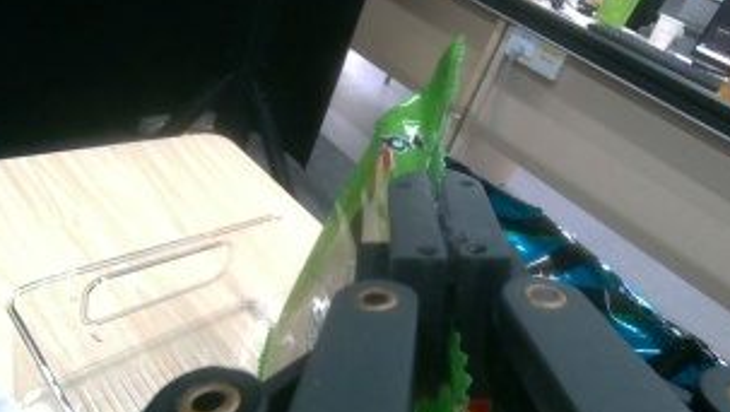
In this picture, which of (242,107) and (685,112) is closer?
(685,112)

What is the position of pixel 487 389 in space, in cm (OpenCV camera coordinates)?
(1.9, 2.8, 8.0)

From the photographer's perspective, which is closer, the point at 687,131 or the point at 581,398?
the point at 581,398

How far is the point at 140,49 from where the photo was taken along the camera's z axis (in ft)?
4.032

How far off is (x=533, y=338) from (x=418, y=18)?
169.7 cm

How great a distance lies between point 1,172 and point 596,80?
131.7 cm

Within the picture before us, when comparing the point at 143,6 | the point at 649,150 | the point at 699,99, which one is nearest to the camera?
the point at 699,99

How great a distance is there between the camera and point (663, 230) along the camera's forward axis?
1310 millimetres

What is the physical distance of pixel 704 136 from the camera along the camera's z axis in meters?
1.196

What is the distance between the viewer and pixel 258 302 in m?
0.374

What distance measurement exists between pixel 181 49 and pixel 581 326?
138.1cm

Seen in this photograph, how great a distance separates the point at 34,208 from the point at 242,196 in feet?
0.503

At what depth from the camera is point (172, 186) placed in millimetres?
445

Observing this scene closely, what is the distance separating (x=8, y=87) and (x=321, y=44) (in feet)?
2.267

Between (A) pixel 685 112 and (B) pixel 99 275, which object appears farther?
(A) pixel 685 112

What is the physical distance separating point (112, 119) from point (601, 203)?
1.286 meters

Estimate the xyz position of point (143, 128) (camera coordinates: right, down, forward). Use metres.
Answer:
(-0.590, -0.207, 1.407)

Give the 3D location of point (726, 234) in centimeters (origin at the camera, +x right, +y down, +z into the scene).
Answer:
(86.0, 6.9, 121.5)

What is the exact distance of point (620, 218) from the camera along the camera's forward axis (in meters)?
1.379

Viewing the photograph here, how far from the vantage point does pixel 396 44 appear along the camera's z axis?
5.646ft

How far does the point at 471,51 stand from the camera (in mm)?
1540

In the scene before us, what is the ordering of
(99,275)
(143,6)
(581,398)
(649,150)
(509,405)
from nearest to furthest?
(581,398) < (509,405) < (99,275) < (143,6) < (649,150)

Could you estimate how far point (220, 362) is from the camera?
33.6 cm
